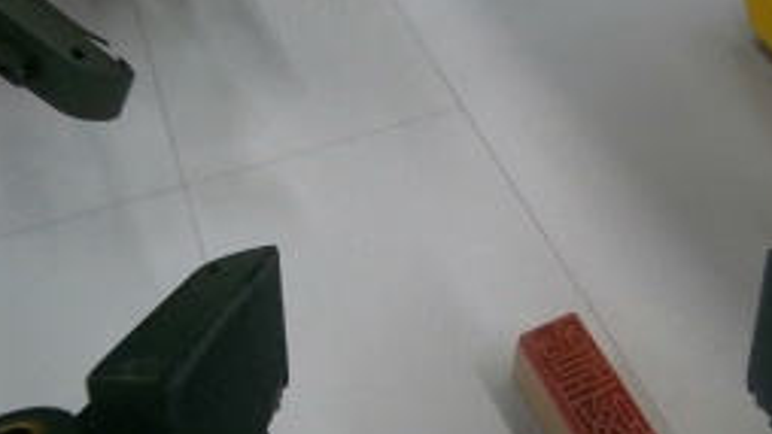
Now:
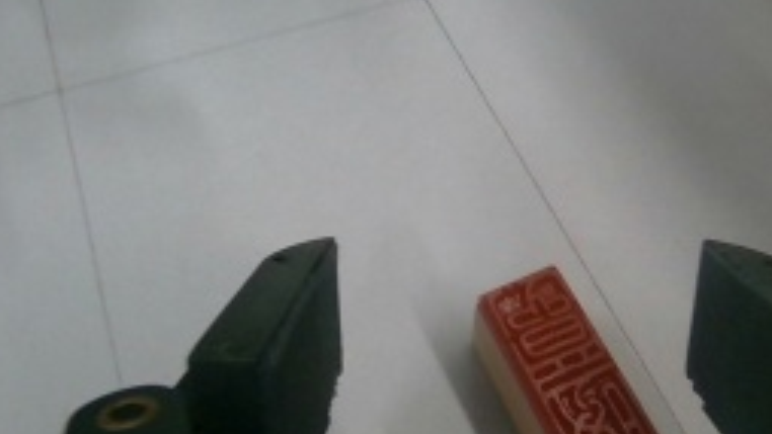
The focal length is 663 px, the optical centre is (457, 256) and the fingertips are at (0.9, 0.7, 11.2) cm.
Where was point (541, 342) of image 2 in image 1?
[566, 366]
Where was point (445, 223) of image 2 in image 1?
[486, 282]
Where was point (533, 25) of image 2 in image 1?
[549, 129]
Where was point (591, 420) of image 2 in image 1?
[605, 421]
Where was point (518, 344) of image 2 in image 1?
[549, 368]
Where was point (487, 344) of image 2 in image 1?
[525, 370]
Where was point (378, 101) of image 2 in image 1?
[430, 190]
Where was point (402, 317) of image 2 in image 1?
[455, 354]
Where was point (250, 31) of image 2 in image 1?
[329, 137]
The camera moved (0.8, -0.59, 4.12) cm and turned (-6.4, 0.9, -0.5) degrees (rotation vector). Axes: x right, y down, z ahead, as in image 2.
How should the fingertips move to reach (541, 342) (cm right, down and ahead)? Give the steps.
In image 1: (566, 366)
Lens distortion: small
Corrected for the turn = (566, 366) rotated by (6.4, -0.9, 0.5) degrees = (553, 292)
Parallax in y = 292 - 342 = -50 px
Pixels from centre = 292 - 256 = 36 px
Depth = (focal length * move down - pixels from centre * move ahead) / parallax = (663 * (-0.59) - 36 * 4.12) / (-50) = (-391.17 - 148.32) / (-50) = -539.49 / (-50) = 10.8 cm
Right of the camera = (x - centre x) * depth / focal length = (541 - 457) * 10.8 / 663 = 1.4 cm
Down from the camera = (y - centre y) * depth / focal length = (342 - 256) * 10.8 / 663 = 1.4 cm
Offset = (right, down, depth) - fingertips = (1.4, 1.4, 10.8) - (0.9, 0.7, 11.2) = (0.5, 0.7, -0.4) cm
Is that point where the fingertips would close? yes
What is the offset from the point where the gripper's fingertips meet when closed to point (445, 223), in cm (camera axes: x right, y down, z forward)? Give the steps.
In image 1: (486, 282)
Lens distortion: small
Corrected for the turn = (486, 282) rotated by (6.4, -0.9, 0.5) degrees = (476, 208)
Parallax in x = 476 - 445 = 31 px
Pixels from centre = 476 - 457 = 19 px
Depth = (focal length * move right - pixels from centre * move ahead) / parallax = (663 * 0.8 - 19 * 4.12) / 31 = (530.4 - 78.28) / 31 = 452.12 / 31 = 14.6 cm
Right of the camera = (x - centre x) * depth / focal length = (445 - 457) * 14.6 / 663 = -0.3 cm
Down from the camera = (y - centre y) * depth / focal length = (223 - 256) * 14.6 / 663 = -0.7 cm
Offset = (right, down, depth) - fingertips = (-0.3, -0.7, 14.6) - (0.9, 0.7, 11.2) = (-1.2, -1.4, 3.4) cm
Is that point where the fingertips would close? no
